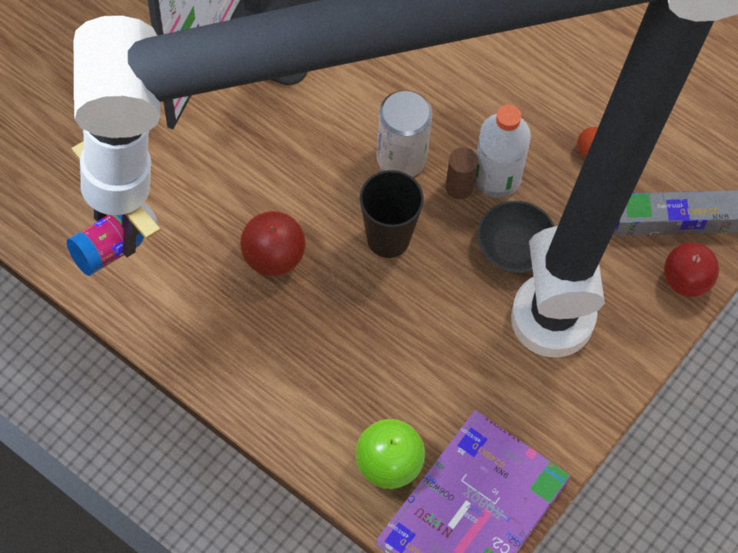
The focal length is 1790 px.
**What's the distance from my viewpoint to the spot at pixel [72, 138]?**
Close to 234cm.

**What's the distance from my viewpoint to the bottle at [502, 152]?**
Close to 221cm.

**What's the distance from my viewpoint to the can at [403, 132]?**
Close to 221cm.

